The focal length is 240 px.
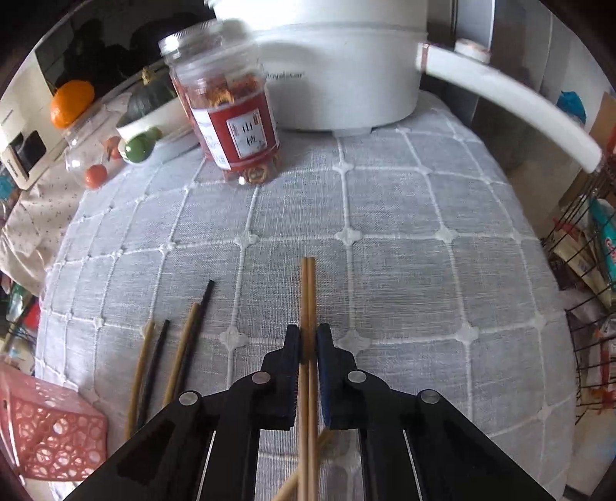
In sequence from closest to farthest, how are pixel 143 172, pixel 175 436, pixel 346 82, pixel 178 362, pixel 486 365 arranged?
pixel 175 436, pixel 486 365, pixel 178 362, pixel 346 82, pixel 143 172

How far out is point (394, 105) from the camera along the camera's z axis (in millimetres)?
178

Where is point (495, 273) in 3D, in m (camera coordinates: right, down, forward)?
(0.129, 0.002, 0.128)

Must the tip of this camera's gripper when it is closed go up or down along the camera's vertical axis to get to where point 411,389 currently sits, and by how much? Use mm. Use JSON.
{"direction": "down", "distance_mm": 27}

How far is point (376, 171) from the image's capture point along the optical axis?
17.9cm

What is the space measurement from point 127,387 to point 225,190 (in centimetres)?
18.2

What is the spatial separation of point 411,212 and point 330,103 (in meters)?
0.118

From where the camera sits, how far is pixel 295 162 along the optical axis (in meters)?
0.193

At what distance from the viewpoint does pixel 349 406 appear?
0.067 m

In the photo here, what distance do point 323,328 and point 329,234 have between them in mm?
70

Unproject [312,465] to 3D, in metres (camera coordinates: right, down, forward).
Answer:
(0.001, 0.096, 0.089)

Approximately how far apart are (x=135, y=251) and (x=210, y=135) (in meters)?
0.123

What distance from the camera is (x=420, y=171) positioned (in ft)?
0.574

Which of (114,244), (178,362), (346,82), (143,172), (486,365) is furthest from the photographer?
(143,172)

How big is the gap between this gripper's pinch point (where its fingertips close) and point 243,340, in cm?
4.0

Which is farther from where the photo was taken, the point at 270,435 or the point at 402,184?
the point at 402,184

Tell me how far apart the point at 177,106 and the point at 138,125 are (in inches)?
1.89

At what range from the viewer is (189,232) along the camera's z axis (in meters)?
0.174

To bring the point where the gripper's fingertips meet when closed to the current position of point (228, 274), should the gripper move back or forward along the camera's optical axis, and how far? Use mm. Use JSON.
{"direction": "forward", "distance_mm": 23}

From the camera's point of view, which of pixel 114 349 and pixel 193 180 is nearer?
pixel 114 349

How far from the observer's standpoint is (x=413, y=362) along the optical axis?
0.115 m

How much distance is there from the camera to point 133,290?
155 mm

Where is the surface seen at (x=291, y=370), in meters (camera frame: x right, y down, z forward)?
(-0.007, 0.036, 0.082)

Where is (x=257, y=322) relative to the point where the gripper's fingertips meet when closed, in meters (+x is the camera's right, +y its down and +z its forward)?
(-0.032, -0.006, 0.006)

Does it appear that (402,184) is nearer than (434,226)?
No

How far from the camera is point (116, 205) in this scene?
0.693 ft

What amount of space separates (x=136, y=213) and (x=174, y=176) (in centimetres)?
5.8
